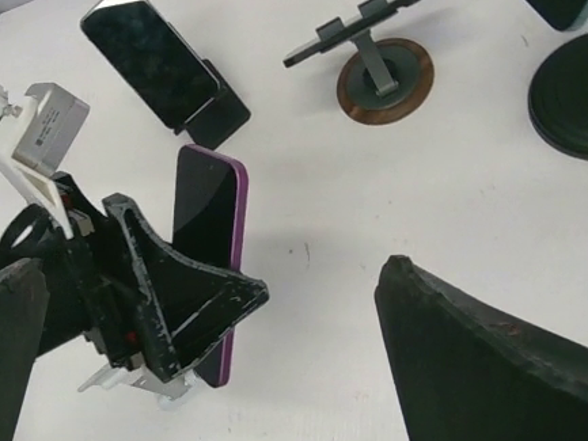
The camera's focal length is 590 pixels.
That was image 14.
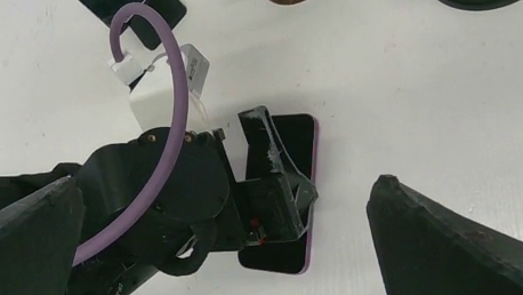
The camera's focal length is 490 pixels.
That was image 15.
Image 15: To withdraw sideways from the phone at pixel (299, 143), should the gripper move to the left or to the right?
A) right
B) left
B
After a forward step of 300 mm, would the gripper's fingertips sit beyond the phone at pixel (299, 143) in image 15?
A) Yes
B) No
A
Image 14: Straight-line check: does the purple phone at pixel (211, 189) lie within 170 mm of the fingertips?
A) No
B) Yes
A
